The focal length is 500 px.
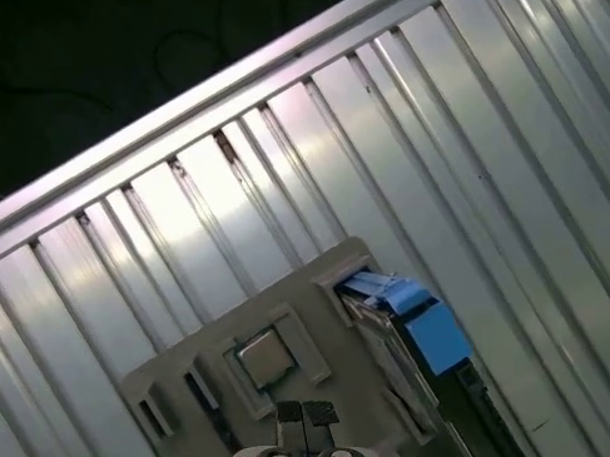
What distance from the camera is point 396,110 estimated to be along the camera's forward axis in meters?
0.391

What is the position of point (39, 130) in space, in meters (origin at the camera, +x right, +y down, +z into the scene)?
(-0.638, -0.235, 1.148)

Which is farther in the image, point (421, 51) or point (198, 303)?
point (421, 51)

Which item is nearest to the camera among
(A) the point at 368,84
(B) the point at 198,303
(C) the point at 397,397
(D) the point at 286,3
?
(C) the point at 397,397

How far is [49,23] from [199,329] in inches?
44.21

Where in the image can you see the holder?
(179, 374)

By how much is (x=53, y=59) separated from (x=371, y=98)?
3.470ft

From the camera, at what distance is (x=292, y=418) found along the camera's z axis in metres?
0.148

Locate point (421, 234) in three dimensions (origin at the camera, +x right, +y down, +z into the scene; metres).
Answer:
(0.089, 0.005, 0.388)

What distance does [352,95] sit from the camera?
388 mm

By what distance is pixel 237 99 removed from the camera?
0.377 meters

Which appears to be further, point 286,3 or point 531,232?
point 286,3

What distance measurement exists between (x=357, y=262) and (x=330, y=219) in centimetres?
4.6

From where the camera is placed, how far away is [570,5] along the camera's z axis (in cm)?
41.1

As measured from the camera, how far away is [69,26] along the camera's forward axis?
3.820 feet

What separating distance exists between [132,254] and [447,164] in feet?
0.828

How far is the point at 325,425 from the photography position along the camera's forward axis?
0.475 feet

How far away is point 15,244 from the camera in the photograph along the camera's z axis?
354 mm
